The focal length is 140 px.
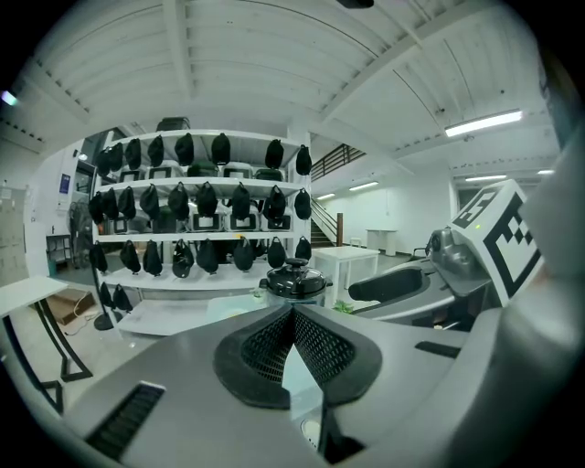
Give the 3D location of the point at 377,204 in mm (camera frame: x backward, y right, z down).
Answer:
(-4063, 2856, -1043)

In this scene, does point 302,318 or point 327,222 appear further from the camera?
point 327,222

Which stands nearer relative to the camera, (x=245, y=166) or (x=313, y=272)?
(x=313, y=272)

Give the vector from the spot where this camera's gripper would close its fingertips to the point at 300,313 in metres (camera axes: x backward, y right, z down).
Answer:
(0.013, -0.001, 0.005)

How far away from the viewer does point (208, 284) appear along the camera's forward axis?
966mm

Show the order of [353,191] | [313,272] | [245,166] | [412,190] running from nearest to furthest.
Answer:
[313,272] → [245,166] → [412,190] → [353,191]

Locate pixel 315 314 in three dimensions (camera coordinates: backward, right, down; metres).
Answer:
(-0.091, 0.018, 0.057)

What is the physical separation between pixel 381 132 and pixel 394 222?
264.7cm

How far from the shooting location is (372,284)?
0.528 feet

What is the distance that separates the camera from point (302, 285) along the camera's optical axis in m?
0.458

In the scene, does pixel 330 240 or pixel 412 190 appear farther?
pixel 330 240

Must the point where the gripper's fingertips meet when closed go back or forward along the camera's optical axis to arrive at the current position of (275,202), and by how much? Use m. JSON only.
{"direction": "forward", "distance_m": 0.917}

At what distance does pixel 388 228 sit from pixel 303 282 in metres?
4.474

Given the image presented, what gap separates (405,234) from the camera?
3316 mm

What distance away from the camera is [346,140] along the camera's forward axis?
2068 mm

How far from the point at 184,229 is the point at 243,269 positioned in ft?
2.083

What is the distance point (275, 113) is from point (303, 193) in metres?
1.482

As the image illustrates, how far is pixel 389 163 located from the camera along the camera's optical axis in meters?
2.704

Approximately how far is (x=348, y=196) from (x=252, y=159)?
4575 millimetres

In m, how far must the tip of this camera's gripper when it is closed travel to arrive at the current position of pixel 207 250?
0.975

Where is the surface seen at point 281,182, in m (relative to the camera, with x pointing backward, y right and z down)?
(-1.106, -0.083, -0.446)

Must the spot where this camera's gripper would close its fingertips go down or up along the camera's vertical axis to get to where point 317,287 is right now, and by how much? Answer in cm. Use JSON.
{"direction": "down", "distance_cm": 13.4}

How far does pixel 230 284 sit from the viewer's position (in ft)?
3.383

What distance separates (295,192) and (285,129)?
4.722 feet

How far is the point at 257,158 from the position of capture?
143.7 cm

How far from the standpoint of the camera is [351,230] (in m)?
5.005

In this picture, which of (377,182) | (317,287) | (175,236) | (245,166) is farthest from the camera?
(377,182)
